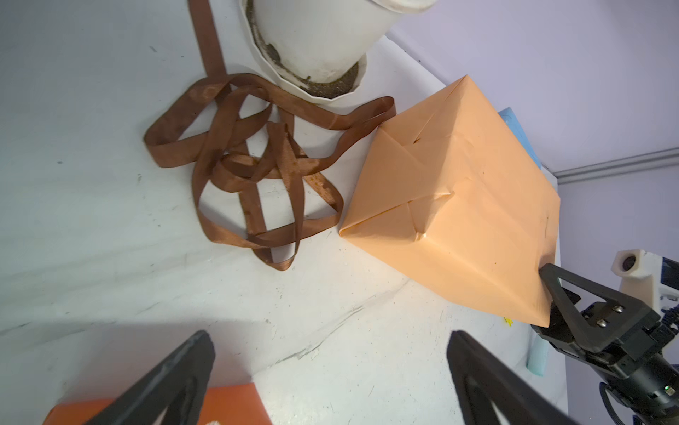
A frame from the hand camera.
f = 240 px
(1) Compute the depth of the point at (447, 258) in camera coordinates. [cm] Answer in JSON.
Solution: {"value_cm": 20.1}
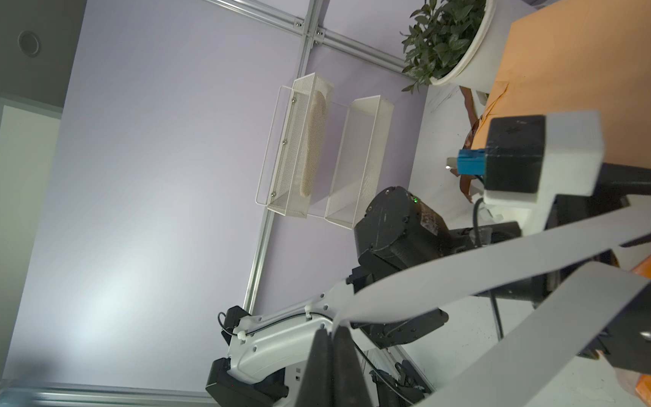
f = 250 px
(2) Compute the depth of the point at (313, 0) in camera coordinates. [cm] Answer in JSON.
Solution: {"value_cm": 60.7}
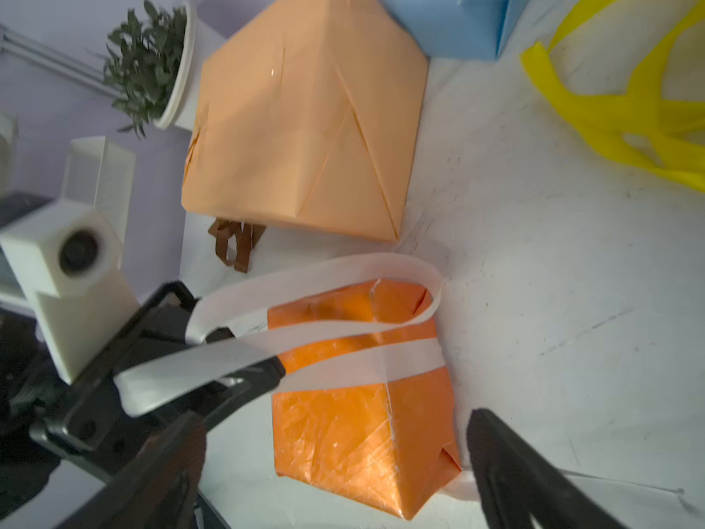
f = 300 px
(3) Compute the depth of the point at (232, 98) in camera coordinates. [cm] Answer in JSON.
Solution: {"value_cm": 26.8}
